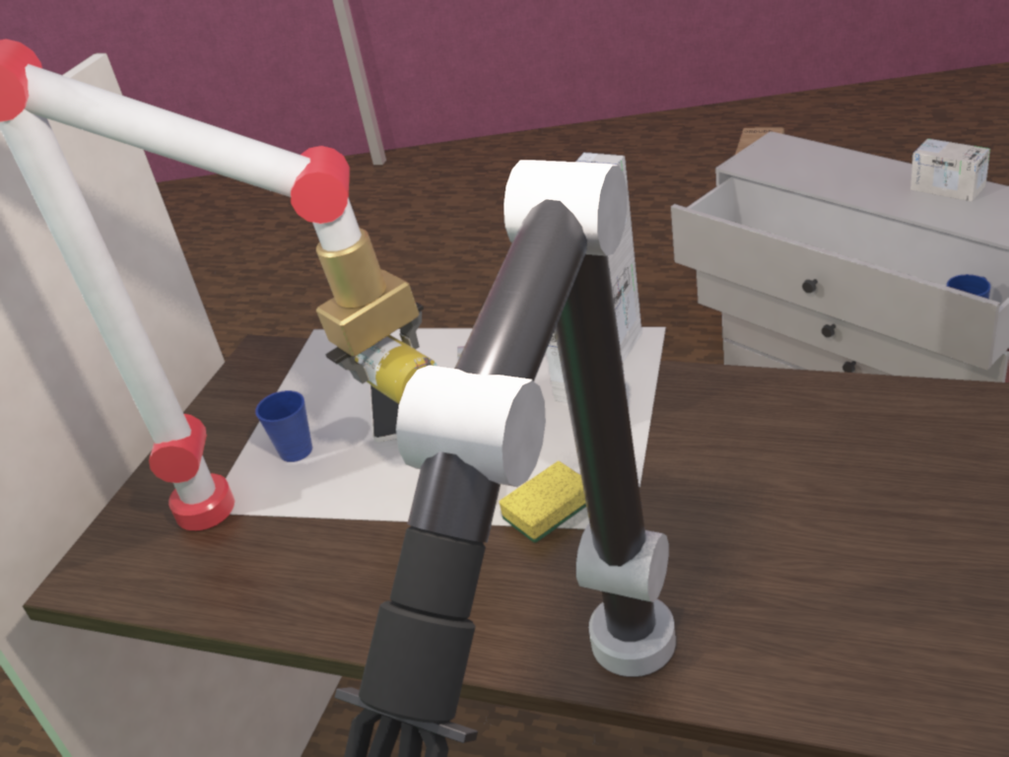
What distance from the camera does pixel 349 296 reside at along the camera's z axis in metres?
1.216

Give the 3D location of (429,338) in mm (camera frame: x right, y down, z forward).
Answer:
(-116, -62, 1668)

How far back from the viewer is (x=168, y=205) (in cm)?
438.5

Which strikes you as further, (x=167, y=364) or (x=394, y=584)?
(x=167, y=364)

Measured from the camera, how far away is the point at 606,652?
3.614 feet

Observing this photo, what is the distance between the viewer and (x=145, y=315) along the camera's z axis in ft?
5.362

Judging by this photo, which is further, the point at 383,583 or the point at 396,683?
the point at 383,583

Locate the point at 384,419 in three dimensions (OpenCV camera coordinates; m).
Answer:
(-0.167, 0.057, 1.508)

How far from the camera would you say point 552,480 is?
1.321 metres

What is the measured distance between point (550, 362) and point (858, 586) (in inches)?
19.65

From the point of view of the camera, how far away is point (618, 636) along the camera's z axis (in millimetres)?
1104

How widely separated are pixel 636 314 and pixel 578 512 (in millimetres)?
364

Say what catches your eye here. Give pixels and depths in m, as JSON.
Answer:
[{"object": "cup", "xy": [286, 424], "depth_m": 1.428}]

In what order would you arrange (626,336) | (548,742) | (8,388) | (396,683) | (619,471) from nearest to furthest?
(396,683) < (619,471) < (8,388) < (626,336) < (548,742)

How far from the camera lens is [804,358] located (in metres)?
2.420

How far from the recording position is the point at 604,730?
2.117m

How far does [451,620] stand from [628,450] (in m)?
0.336

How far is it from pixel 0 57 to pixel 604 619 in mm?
821
